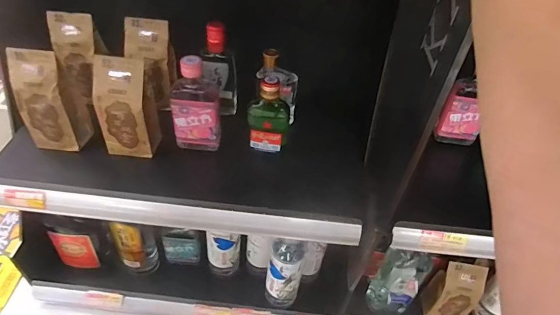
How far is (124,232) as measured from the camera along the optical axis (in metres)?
0.659

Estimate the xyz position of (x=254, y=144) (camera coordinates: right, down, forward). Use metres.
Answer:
(-0.039, -0.020, 0.593)

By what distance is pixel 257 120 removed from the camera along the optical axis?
565 millimetres

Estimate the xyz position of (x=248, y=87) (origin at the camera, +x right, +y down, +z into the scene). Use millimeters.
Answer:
(-54, -122, 658)

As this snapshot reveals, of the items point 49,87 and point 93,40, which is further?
point 93,40

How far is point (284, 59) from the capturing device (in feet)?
2.084

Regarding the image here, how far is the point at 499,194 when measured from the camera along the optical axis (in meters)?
0.166

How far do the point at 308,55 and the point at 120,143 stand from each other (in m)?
0.326

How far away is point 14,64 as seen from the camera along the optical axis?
1.648 ft

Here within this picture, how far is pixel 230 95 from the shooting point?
662 mm

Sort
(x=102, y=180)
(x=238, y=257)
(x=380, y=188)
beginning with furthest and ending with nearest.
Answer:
(x=238, y=257)
(x=102, y=180)
(x=380, y=188)

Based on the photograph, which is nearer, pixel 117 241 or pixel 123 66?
pixel 123 66

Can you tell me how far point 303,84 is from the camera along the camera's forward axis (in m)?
0.639

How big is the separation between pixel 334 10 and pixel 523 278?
1.751 feet

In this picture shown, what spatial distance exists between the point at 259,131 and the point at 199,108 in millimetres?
94

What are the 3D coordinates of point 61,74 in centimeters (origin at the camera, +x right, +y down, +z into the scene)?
(-31.2, -11.9, 54.6)

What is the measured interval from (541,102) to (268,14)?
524 millimetres

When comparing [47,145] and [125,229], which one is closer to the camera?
[47,145]

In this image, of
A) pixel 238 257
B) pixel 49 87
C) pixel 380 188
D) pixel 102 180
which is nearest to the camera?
pixel 49 87

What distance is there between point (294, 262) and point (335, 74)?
0.316 m

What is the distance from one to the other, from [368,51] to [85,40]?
444 millimetres

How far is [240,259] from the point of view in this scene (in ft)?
2.491

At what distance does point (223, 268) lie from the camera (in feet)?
2.426
